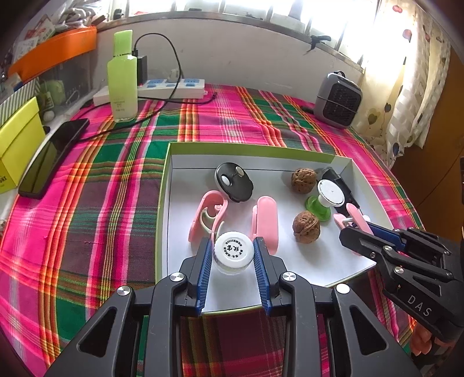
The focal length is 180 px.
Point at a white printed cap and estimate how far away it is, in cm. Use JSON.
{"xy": [232, 250], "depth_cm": 11.1}
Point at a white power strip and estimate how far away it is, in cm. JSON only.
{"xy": [170, 86], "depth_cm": 29.5}
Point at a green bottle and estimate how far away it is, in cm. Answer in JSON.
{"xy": [122, 78], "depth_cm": 18.1}
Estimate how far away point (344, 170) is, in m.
0.22
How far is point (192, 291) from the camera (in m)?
0.07
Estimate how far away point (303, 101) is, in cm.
44.9
